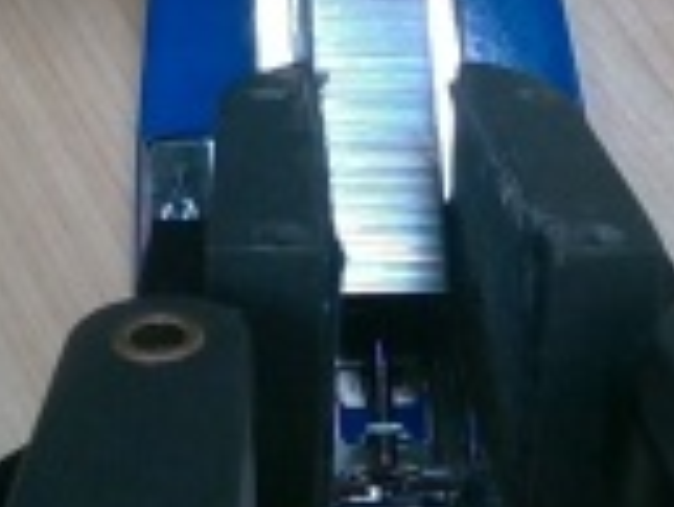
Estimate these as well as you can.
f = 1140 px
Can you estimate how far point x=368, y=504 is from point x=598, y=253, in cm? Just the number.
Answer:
3.8
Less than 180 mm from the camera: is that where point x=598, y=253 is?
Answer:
Yep.
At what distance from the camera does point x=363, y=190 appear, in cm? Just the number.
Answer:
10.0
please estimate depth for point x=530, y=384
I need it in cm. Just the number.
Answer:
8.0
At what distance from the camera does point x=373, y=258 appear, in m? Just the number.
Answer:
0.099
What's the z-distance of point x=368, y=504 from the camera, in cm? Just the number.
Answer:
10.3
